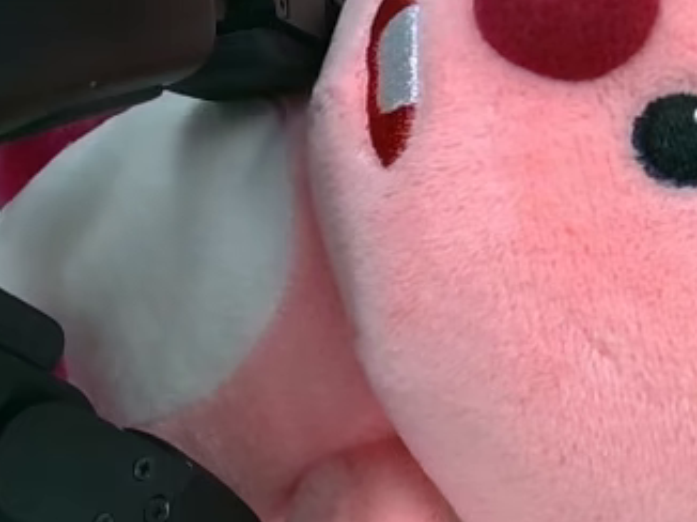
* **direct distance point 103,422–point 693,418 (millimeters):** 65
* **camera depth of point 41,351 (millimeters):** 102
* **point 691,379 depth (from camera) (millimeters):** 86
* **lens-to-point 693,418 distance (millimeters):** 86
